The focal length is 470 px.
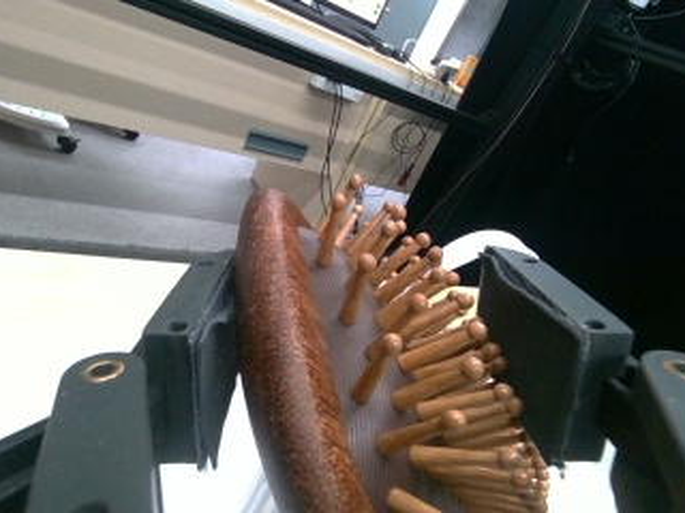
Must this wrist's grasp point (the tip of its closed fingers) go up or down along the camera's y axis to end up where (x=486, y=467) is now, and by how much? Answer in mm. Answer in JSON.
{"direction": "down", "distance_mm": 30}

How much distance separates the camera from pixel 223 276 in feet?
0.295

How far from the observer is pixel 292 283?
0.275 ft

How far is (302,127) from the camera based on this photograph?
1420mm

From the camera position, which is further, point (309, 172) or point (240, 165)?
point (240, 165)

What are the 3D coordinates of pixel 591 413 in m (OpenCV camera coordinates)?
(0.040, 0.026, 0.078)

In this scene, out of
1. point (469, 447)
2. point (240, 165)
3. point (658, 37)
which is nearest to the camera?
point (469, 447)

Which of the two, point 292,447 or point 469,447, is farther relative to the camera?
point 469,447

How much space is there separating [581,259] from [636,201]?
0.655 ft

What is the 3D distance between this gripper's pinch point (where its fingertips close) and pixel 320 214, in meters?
1.524

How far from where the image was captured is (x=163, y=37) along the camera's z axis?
108.6cm

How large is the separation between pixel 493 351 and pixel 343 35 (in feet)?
4.871

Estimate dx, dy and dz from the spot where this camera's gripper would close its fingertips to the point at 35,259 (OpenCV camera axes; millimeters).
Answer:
(-208, -5, 183)

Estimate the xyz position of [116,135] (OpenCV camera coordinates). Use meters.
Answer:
(-0.909, -0.486, 1.806)

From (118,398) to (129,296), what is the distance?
0.273 metres

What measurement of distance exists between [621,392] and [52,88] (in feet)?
4.274

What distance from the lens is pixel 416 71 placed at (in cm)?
150.9

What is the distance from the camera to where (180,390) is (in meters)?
0.070

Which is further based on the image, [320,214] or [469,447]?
[320,214]

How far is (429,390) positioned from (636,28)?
4.724ft

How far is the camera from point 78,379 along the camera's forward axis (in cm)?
6.1

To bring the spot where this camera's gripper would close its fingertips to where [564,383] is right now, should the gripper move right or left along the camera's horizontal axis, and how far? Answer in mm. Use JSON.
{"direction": "right", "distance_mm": 34}

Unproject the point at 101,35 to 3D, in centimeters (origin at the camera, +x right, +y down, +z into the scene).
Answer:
(-55.5, -51.1, 103.0)

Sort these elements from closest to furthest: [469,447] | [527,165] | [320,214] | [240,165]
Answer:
[469,447], [527,165], [320,214], [240,165]

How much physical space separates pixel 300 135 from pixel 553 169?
2.503 ft

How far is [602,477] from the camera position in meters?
0.351

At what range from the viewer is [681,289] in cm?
112.3
